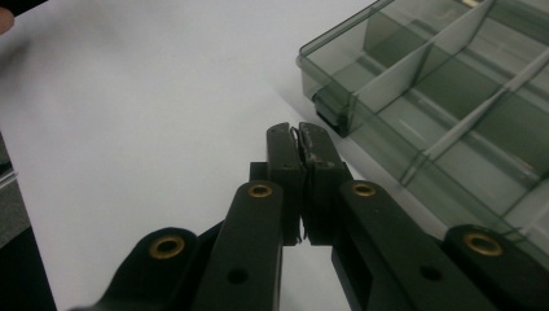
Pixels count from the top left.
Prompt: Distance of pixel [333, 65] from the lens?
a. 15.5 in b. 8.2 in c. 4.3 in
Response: b

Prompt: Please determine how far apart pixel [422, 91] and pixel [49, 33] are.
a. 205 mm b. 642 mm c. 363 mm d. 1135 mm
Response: c

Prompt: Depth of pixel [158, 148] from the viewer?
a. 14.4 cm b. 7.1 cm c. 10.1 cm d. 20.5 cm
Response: d

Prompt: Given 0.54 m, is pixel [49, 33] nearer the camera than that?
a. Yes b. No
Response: a

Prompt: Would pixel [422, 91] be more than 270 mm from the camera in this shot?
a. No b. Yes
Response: a

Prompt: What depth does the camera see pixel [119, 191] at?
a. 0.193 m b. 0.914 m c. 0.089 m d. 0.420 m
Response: a

